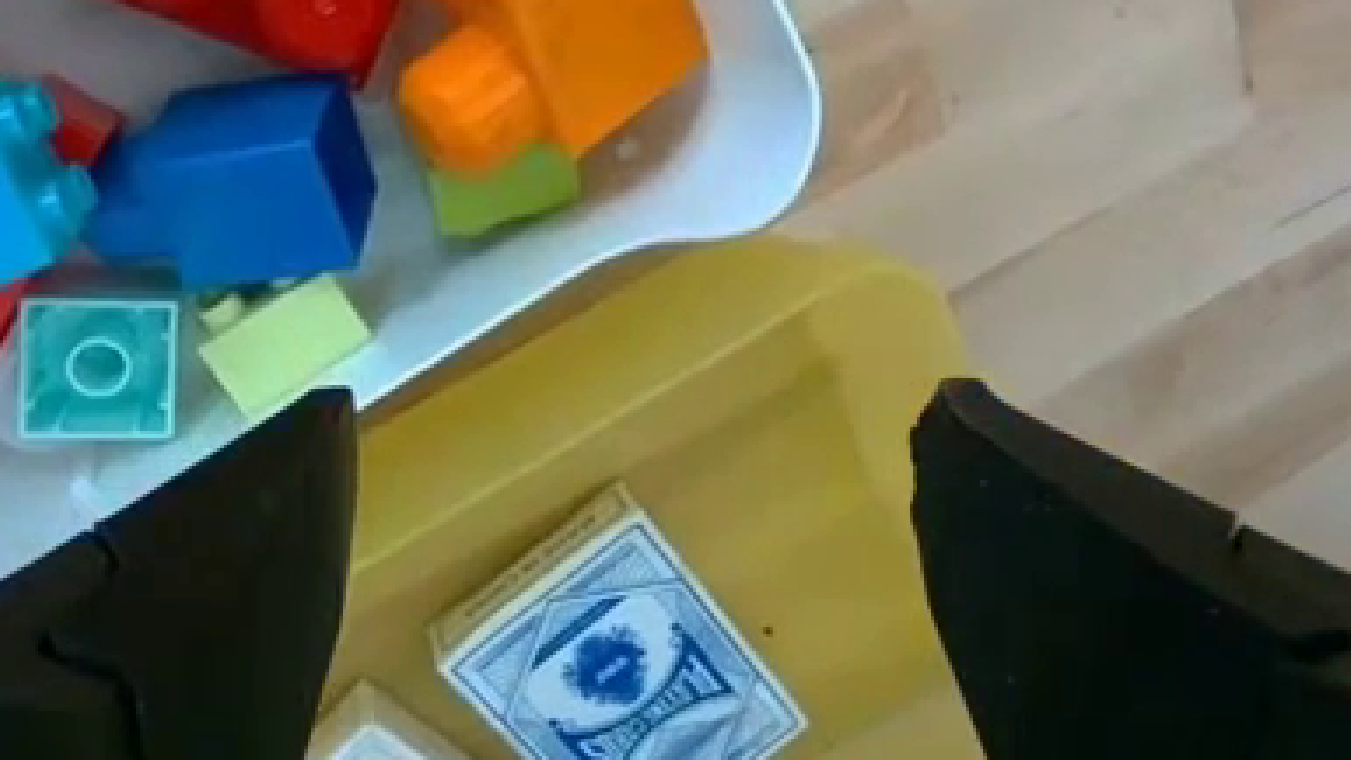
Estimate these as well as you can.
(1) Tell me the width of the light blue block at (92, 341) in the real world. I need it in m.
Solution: It's about 0.031 metres across.
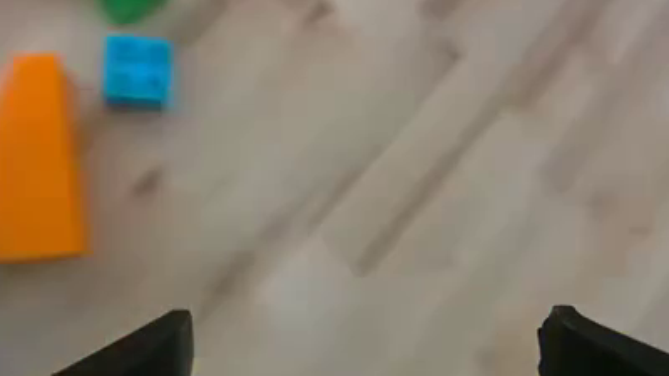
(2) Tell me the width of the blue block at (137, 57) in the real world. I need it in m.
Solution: It's about 0.033 metres across.
